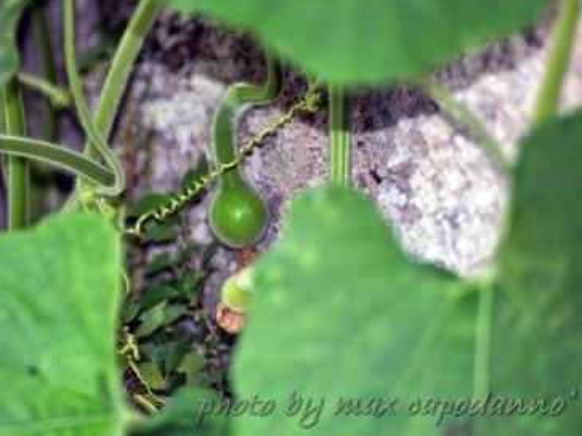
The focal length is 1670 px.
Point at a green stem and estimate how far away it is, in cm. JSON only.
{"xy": [15, 162], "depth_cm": 111.3}
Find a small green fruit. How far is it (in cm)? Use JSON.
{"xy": [238, 213], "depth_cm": 99.3}
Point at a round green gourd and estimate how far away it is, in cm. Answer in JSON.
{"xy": [234, 189], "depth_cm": 100.0}
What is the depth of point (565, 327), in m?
0.697
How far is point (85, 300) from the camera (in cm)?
78.0
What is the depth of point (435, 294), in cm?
72.2
